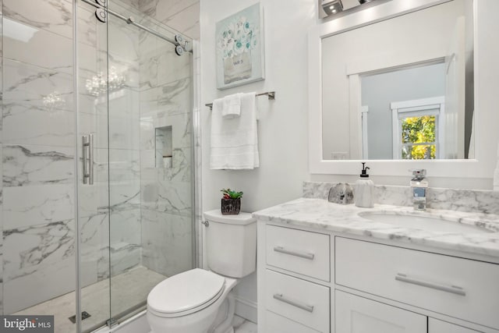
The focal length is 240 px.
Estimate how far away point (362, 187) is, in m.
1.15
